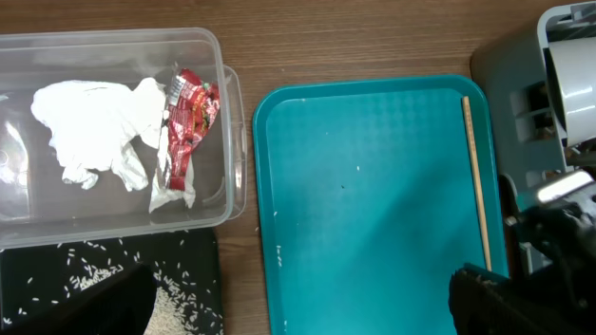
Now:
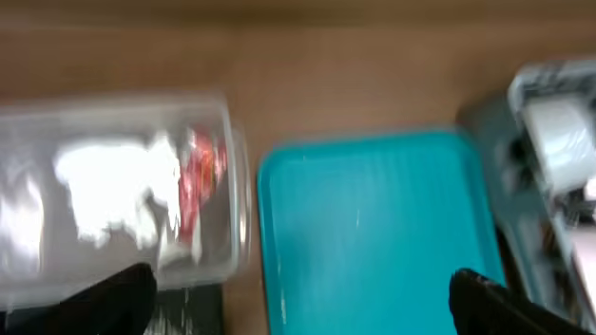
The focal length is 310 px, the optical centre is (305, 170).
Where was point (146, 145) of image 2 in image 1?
[131, 85]
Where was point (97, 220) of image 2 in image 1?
[82, 160]
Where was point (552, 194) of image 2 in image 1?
[568, 143]
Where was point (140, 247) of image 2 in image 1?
[129, 188]
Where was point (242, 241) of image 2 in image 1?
[238, 187]
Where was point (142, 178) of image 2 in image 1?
[127, 120]
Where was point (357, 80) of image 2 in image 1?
[364, 14]
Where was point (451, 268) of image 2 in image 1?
[450, 218]
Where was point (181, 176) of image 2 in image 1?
[170, 115]
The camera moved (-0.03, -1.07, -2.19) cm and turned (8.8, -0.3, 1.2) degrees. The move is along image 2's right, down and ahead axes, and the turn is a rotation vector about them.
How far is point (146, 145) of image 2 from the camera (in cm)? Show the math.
Same point in image 1: (131, 85)
Lens distortion: small
Corrected for the turn = (131, 85) rotated by (-8.8, 0.3, -1.2) degrees = (137, 138)
Shift in x = 137 - 146 = -9 px, too small to triangulate
Depth ≈ 39.2 cm
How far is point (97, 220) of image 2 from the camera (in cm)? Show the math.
Same point in image 1: (82, 160)
Lens distortion: small
Corrected for the turn = (82, 160) rotated by (-8.8, 0.3, -1.2) degrees = (83, 212)
Shift in x = 83 - 97 = -14 px
Pixels from centre = 83 - 305 = -222 px
Depth = (focal length × move right - pixels from centre × move ahead) / shift = (310 × (-0.03) - (-222) × (-2.19)) / (-14) = (-9.3 - 486.18) / (-14) = -495.48 / (-14) = 35.4 cm
